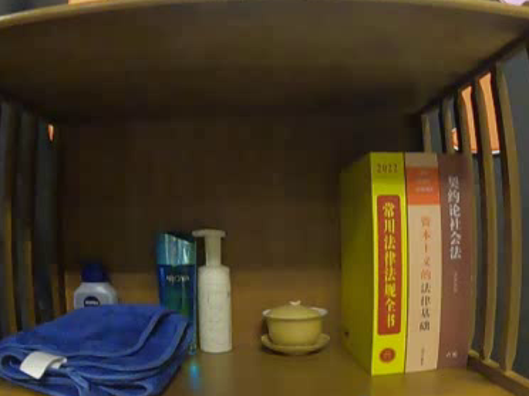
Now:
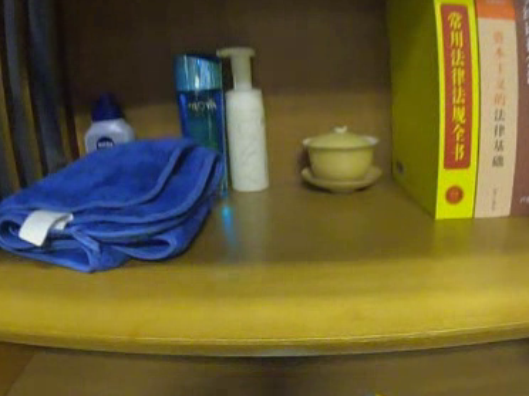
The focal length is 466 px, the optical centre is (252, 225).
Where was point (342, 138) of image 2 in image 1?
[295, 310]
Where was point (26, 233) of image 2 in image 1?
[26, 368]
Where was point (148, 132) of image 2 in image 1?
[130, 297]
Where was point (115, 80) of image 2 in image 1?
[104, 243]
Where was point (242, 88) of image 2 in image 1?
[213, 265]
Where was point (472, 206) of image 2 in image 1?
[403, 363]
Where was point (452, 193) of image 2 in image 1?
[386, 354]
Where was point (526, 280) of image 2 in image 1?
out of view
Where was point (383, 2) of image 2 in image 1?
[335, 187]
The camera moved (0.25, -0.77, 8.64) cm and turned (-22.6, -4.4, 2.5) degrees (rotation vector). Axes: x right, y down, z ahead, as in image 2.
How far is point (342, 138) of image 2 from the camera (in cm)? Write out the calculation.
In image 1: (295, 310)
Lens distortion: too large to triangulate
Depth ≈ 47.3 cm
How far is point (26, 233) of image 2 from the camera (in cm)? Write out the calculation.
In image 1: (26, 368)
Lens distortion: too large to triangulate
Depth ≈ 33.5 cm
